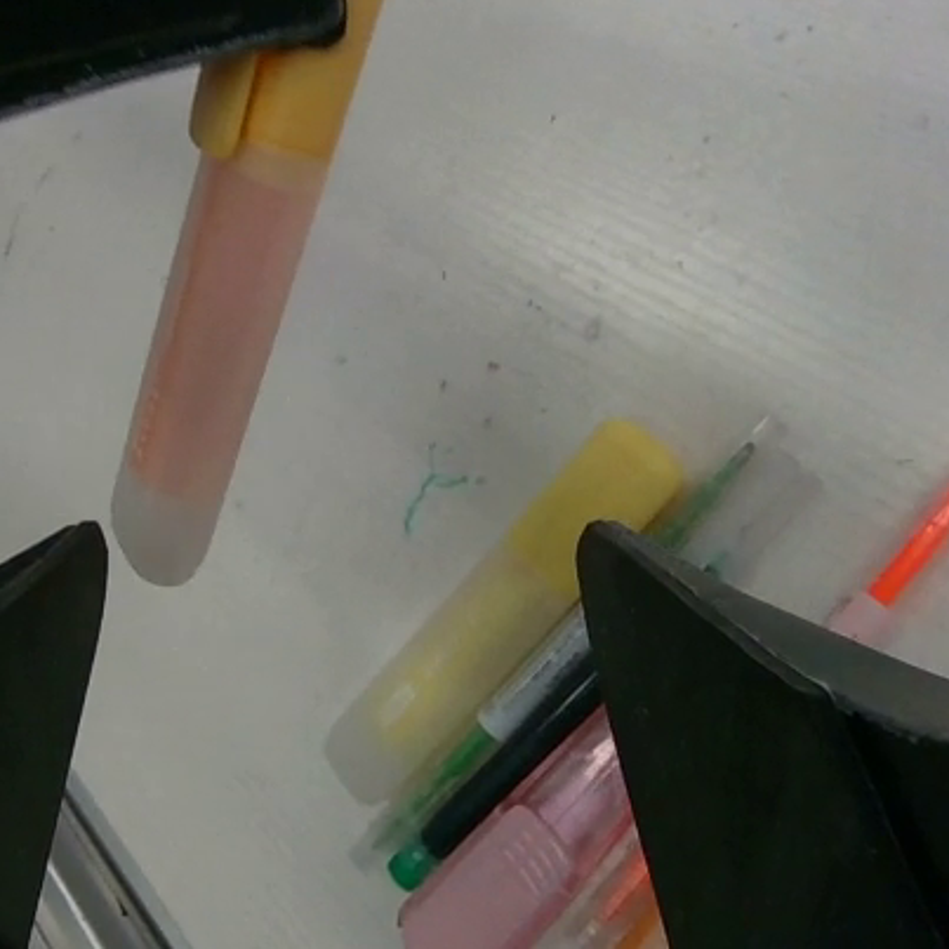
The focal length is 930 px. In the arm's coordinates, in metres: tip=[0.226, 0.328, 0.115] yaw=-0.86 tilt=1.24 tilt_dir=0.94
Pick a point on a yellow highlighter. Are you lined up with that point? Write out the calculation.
Yellow highlighter: pixel (500, 618)
Where the gripper would land if it went straight down: (537, 562)
Error right in the picture ≈ -0.010 m
Error up in the picture ≈ -0.012 m
Picture right, in the arm's axes = (cos(yaw), sin(yaw)) = (cos(-0.86), sin(-0.86)) = (0.652, -0.758)
Picture up, in the arm's axes = (-sin(yaw), cos(yaw)) = (0.758, 0.652)
Move = error right × picture right + error up × picture up = -0.010 × (0.652, -0.758) + (-0.012) × (0.758, 0.652) = (-0.016, 0.000) m
New position = tip + move = (0.226, 0.328) + (-0.016, 0.000) = (0.210, 0.328) m
Length of the move = √((-0.016)² + 0.000²) = 0.016 m
Lined up (within 0.02 m)? 0.016 < 0.02, so yes
